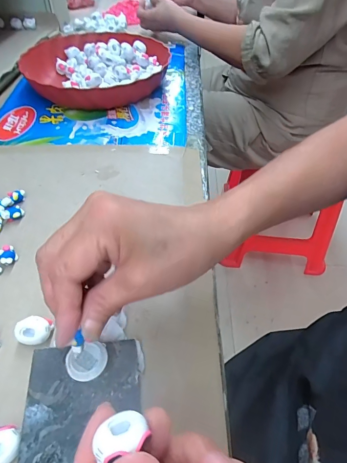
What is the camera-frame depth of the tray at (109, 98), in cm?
57.0
